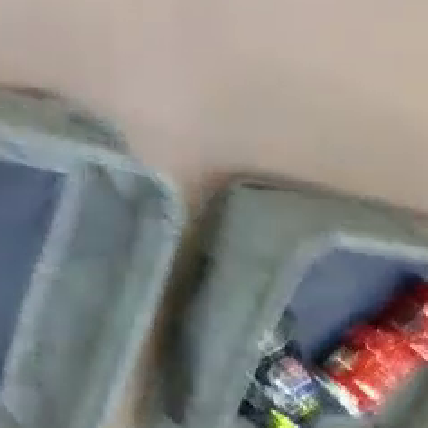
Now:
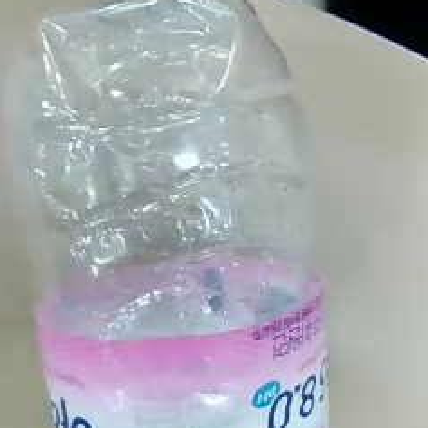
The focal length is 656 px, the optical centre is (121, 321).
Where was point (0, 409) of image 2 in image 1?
out of view
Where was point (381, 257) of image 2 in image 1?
out of view
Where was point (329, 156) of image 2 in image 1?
out of view
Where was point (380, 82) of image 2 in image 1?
out of view
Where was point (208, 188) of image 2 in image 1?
out of view
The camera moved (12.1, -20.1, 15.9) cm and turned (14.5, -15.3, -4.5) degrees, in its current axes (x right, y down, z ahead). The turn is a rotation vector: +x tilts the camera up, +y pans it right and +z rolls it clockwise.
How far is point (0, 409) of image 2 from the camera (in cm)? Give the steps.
Match in image 1: out of view, so can't triangulate
Depth: about 15.8 cm
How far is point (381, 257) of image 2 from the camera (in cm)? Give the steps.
Match in image 1: out of view, so can't triangulate
Depth: about 15.5 cm
